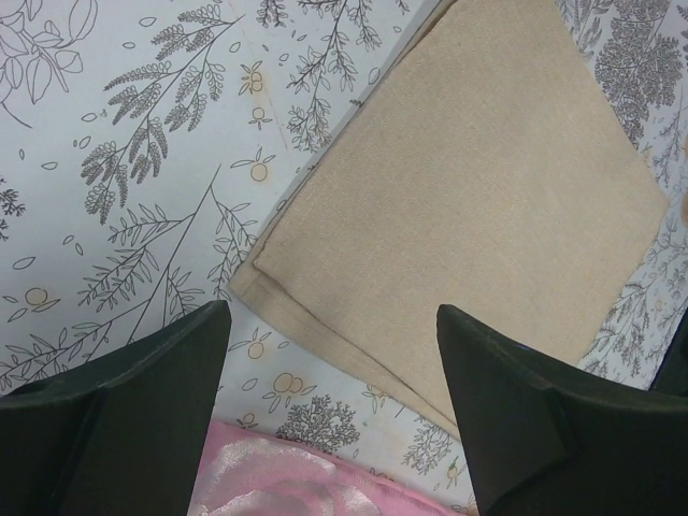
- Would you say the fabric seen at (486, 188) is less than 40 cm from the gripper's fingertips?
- Yes.
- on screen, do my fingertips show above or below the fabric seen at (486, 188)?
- Below.
